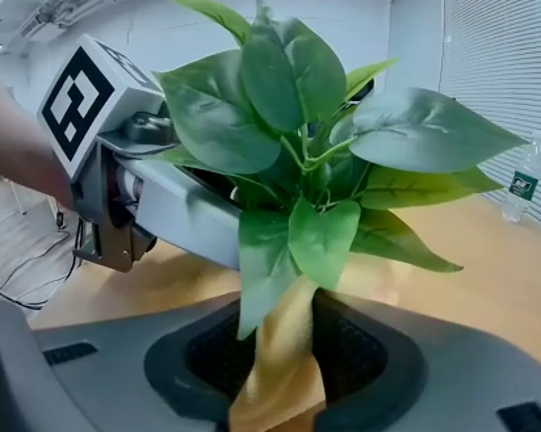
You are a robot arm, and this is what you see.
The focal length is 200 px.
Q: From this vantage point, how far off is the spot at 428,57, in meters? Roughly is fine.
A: 0.96 meters
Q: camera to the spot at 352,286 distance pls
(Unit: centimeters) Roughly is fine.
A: 20 centimeters
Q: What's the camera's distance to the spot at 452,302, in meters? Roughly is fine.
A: 0.16 meters
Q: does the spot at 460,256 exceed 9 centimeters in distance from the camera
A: yes
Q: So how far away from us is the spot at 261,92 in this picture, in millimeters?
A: 86 millimeters
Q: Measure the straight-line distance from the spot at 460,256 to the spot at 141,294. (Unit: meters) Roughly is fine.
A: 0.42 meters
